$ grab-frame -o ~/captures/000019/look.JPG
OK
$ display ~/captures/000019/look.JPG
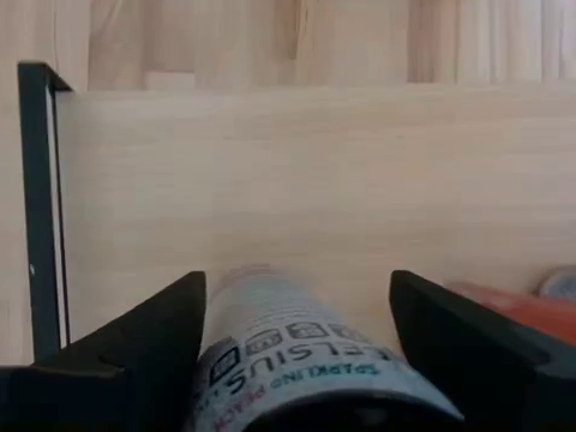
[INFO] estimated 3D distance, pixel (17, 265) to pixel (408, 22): 42.3 centimeters.
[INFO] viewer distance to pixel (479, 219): 23.3 centimeters.
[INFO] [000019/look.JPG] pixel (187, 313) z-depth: 8.4 centimeters.
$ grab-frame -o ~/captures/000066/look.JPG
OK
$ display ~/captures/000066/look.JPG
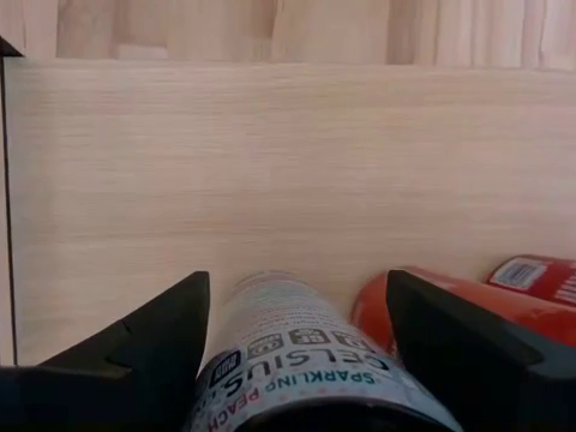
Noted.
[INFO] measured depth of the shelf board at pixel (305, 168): 21.7 centimeters.
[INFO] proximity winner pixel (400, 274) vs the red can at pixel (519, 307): Pixel (400, 274).
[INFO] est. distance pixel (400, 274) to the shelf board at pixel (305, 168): 12.2 centimeters.
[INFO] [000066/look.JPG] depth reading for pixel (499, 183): 23.9 centimeters.
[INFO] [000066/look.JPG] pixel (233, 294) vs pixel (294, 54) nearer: Pixel (233, 294).
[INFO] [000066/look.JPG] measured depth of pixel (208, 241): 20.6 centimeters.
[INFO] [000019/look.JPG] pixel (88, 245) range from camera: 19.4 centimeters.
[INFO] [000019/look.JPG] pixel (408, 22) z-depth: 38.6 centimeters.
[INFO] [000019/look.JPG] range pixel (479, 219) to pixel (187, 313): 20.1 centimeters.
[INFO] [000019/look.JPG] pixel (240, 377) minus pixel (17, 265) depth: -25.2 centimeters.
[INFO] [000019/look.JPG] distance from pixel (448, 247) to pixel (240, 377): 19.2 centimeters.
